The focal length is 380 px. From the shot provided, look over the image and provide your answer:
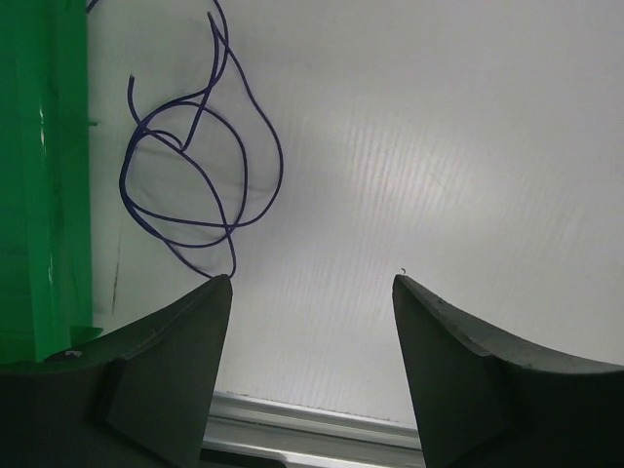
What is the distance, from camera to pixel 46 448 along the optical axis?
5.4 centimetres

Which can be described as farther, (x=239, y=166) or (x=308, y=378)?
(x=308, y=378)

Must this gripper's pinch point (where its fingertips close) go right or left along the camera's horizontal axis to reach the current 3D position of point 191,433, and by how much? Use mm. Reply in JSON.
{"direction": "left", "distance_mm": 32}

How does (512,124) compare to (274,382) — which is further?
(274,382)

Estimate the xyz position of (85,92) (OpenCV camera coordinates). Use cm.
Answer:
(-12.3, -8.0, 20.4)

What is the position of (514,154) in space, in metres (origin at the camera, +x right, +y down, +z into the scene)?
(0.121, -0.052, 0.230)

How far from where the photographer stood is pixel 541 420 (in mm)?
53

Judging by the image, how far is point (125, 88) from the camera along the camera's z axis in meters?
0.210

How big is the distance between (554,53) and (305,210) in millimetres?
168

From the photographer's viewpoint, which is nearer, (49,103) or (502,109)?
(49,103)

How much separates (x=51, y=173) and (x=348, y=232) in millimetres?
156

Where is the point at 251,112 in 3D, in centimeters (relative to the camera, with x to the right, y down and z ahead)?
(-3.6, -7.2, 21.6)

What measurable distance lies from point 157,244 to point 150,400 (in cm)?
16.9

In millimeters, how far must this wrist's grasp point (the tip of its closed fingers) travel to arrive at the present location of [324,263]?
93

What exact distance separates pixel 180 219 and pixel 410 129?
5.78 inches

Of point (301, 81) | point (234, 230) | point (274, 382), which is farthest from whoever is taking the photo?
point (274, 382)

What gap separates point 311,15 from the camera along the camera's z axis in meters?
0.205

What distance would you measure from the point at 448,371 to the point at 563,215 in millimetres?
204

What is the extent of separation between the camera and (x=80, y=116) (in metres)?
0.201

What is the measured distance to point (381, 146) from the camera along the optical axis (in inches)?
8.84

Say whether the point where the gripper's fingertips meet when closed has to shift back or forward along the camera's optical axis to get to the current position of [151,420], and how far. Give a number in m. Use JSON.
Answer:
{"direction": "back", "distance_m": 0.070}

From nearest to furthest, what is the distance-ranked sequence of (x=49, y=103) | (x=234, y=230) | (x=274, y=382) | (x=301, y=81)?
(x=49, y=103) < (x=301, y=81) < (x=234, y=230) < (x=274, y=382)

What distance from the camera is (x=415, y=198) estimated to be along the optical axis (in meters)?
0.234

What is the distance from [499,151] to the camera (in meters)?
0.229

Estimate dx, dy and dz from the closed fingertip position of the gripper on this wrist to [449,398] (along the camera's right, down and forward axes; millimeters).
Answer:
(33, 19, -62)

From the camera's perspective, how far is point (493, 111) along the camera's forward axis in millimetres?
222

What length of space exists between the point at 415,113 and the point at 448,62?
1.28 inches
